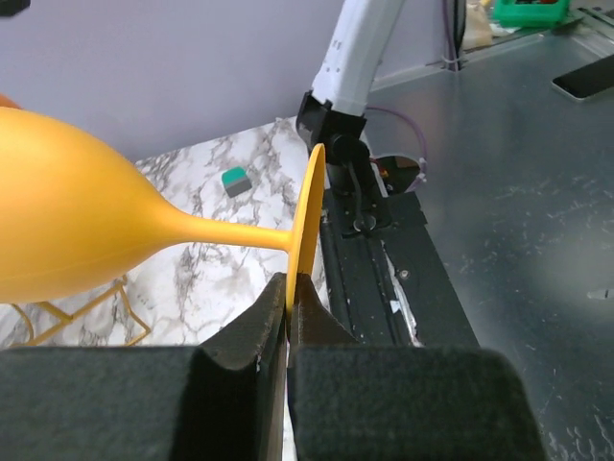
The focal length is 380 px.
Query: i need the depth for pixel <334, 252>
A rough figure will do. Spell it out.
Result: fifty-one centimetres
Query: Does the camera see pixel <441, 47> at a greater distance than pixel <277, 269>? (yes/no)
Result: yes
Query: Please tell me the depth of pixel <51, 32> as seen from the camera. A rough figure will do. Spell it out.
Result: sixty-five centimetres
Query: Check if pixel <322, 270> is closer to camera than pixel <557, 384>. (yes/no)
Result: no
Query: How far into the scene is pixel <568, 173>, counting from the camera? A rough figure will do. Spell it out.
Result: forty-nine centimetres
